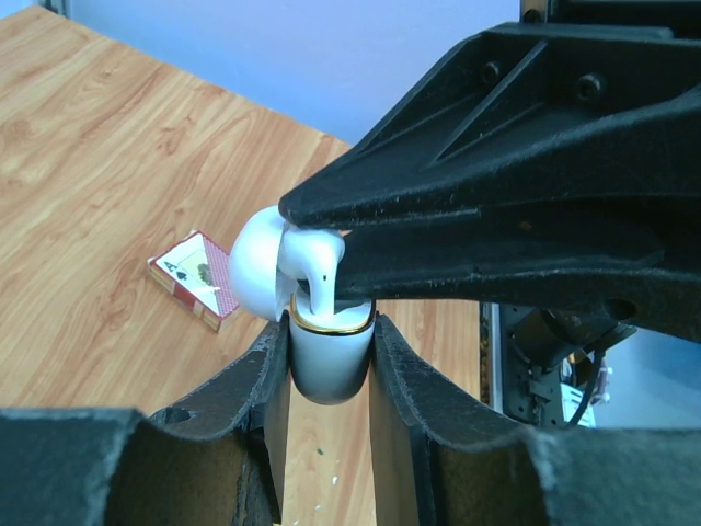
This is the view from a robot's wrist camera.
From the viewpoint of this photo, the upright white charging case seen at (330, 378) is 12 cm away.
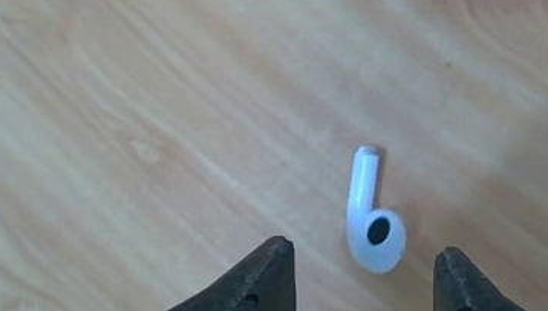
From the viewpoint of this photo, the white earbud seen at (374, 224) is 17 cm away.
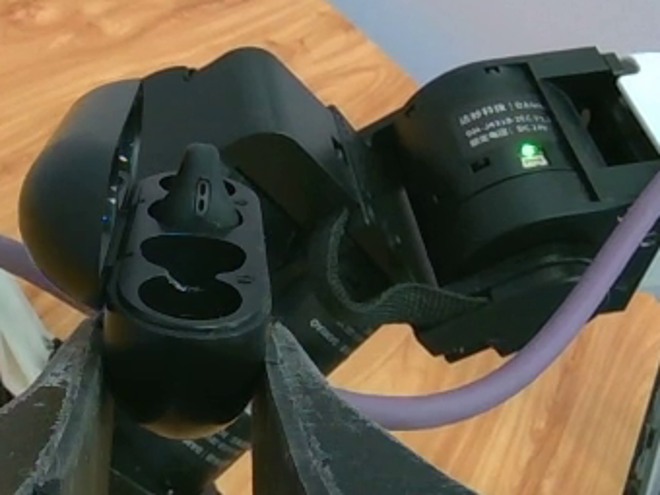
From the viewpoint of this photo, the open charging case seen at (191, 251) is 13 cm away.
